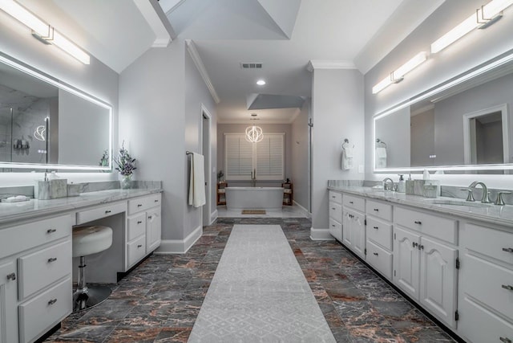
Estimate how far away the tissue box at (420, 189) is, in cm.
223.8
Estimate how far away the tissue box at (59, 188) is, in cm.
197.2
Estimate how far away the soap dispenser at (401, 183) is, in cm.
270.6
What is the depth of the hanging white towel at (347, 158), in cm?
364.6
